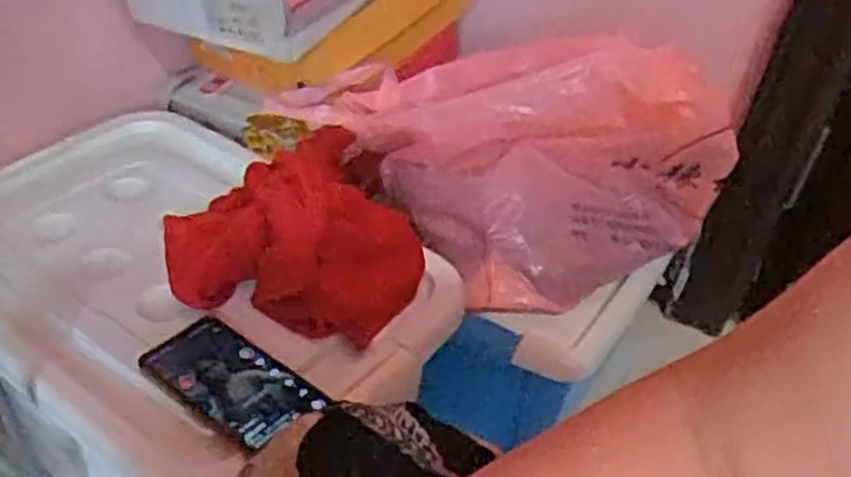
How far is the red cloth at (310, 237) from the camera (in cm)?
73.0
